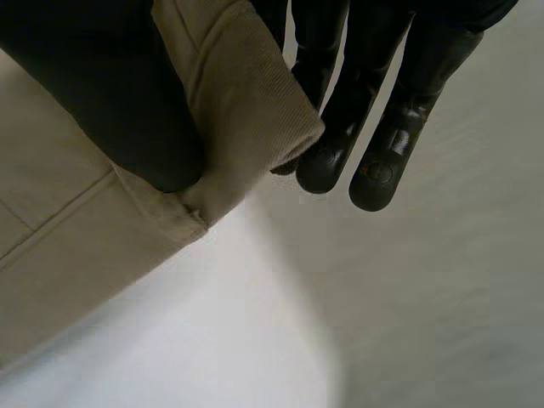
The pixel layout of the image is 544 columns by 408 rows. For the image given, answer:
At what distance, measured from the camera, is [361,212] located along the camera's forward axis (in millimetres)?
596

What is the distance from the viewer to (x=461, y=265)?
55.7cm

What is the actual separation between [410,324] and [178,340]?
0.440 metres

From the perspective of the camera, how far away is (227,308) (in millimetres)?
431

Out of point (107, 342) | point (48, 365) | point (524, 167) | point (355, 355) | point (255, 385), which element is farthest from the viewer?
point (355, 355)

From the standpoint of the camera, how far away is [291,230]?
64.2cm

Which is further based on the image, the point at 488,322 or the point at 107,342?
the point at 488,322

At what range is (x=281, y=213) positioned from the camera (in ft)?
2.110

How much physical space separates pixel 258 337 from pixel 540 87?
544 millimetres

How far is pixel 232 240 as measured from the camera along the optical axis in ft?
1.747

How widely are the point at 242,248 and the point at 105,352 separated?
0.979 feet

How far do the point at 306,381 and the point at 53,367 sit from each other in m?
0.402

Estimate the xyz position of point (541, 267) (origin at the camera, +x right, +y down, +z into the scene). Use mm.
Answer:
(428, 104, 520)

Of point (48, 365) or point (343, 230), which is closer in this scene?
point (48, 365)

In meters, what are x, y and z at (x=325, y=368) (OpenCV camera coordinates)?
(0.101, 0.303, 0.604)

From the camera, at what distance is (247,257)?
0.547m

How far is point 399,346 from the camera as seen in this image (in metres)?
0.610

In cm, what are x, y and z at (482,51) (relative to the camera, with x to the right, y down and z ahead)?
(32.3, -22.7, 50.2)

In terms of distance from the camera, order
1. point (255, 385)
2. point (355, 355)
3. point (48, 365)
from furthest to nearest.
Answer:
point (355, 355), point (255, 385), point (48, 365)

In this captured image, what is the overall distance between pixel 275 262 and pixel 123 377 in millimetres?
391

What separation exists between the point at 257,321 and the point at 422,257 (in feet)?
1.005

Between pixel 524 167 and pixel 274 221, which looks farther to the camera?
pixel 274 221

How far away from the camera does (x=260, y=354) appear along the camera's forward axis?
448 mm
